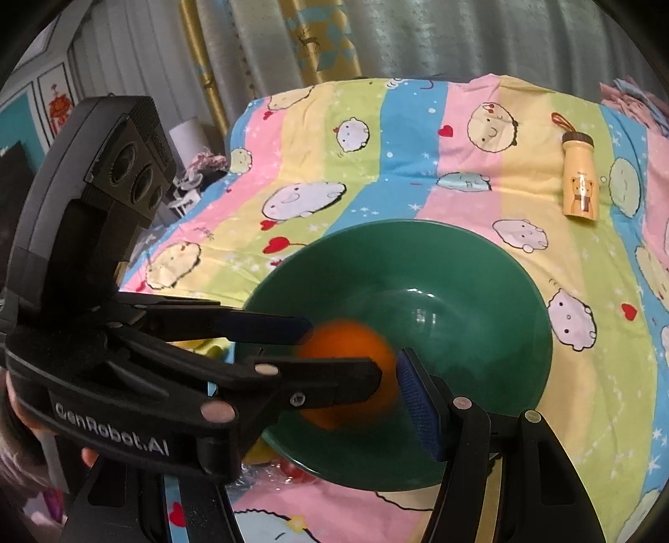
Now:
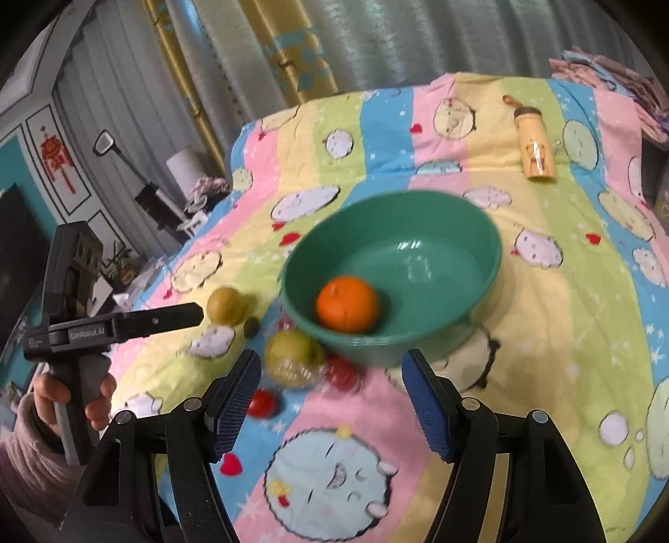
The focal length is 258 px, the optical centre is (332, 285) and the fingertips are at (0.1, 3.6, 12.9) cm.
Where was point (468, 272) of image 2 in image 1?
[489, 344]
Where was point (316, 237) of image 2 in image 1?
[309, 257]
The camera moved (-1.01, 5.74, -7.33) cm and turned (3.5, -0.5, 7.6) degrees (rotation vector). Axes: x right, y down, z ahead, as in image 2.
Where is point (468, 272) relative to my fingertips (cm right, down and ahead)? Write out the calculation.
Same point in image 1: (489, 344)
Lens distortion: too large to triangulate
Depth by eye ~ 25.0 cm
Right of the camera ~ 14.7 cm
Down from the camera ~ -1.4 cm
From the fingertips = (right, down, depth) - fingertips = (14.7, -1.4, 25.0) - (0.1, 3.6, 12.9) = (14.6, -5.0, 12.1) cm
Between the fingers? no
